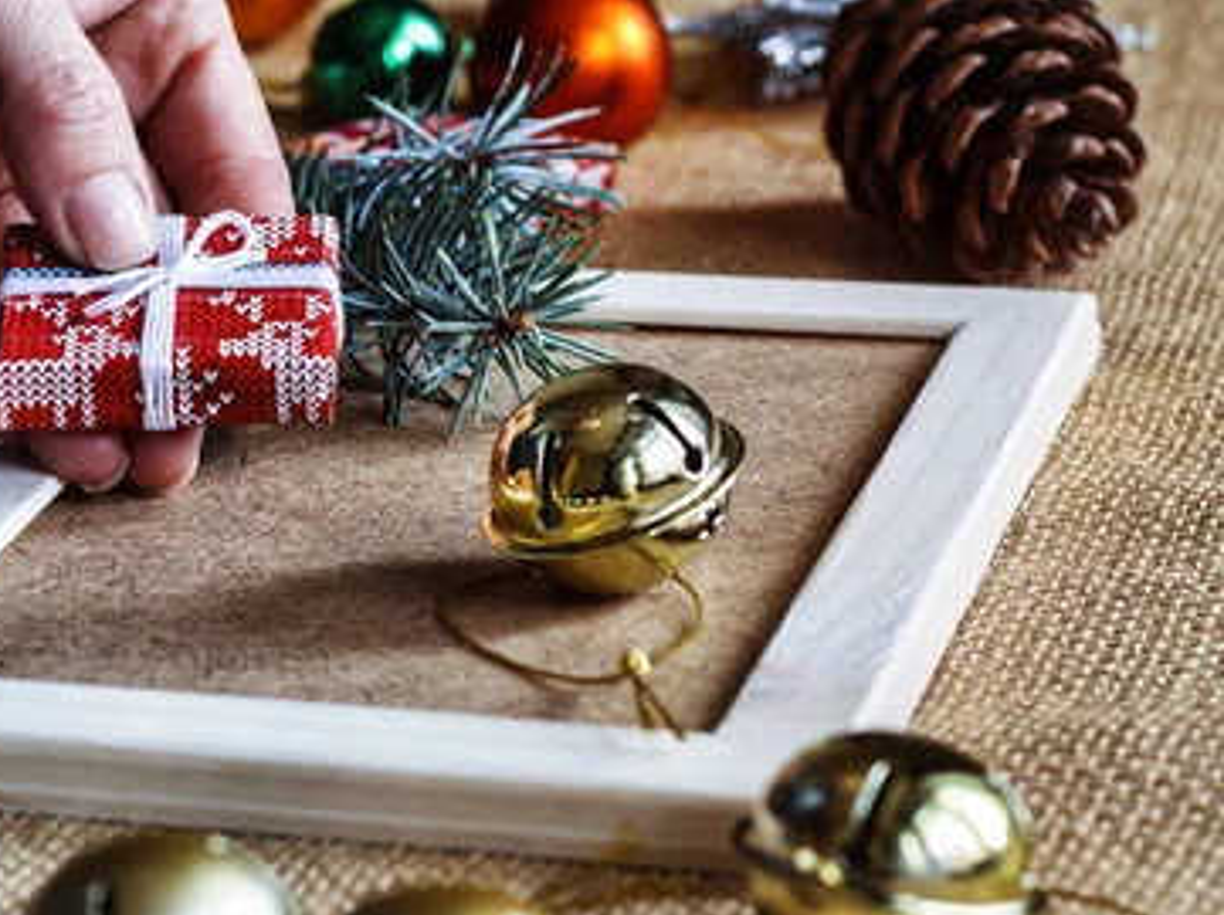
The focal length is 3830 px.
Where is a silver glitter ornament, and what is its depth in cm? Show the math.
Location: (818, 1)
Edges: (666, 28), (1151, 32)
Size in pixels = sqrt((1151 - 666)^2 + (32 - 28)^2) = 485 px
Physical size ≈ 11.5 cm
Distance from the camera = focal length * physical size / size in pixels = 3830 * 11.5 / 485 = 90.8 cm
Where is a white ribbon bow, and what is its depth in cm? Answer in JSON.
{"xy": [167, 293], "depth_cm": 68.9}
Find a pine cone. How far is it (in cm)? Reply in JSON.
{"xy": [984, 116], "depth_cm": 78.1}
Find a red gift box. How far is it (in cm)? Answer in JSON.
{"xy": [174, 330], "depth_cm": 68.3}
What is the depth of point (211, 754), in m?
0.600
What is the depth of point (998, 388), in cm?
70.0
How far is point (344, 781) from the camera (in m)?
0.596
